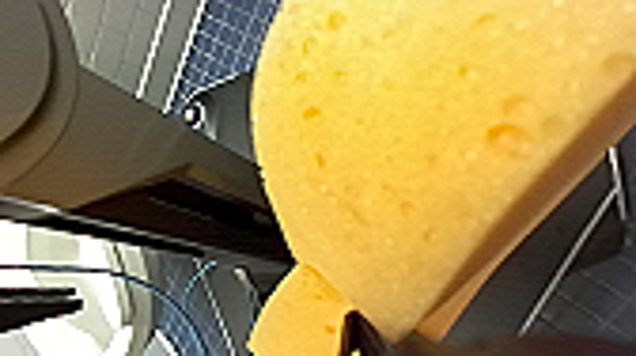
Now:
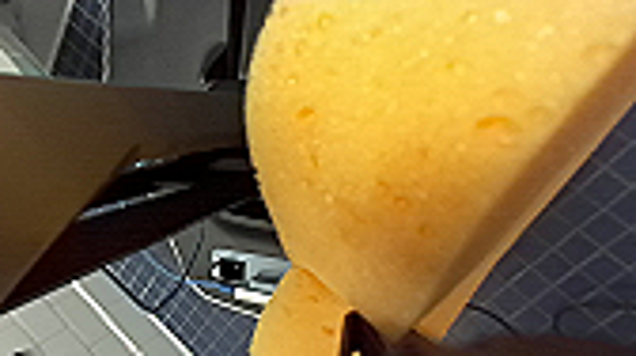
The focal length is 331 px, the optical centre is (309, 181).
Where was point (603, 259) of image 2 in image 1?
out of view
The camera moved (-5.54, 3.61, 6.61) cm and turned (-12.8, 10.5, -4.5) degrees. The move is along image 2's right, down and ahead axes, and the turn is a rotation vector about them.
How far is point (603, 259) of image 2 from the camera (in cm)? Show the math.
Same point in image 1: out of view, so can't triangulate
Depth ≈ 60.9 cm
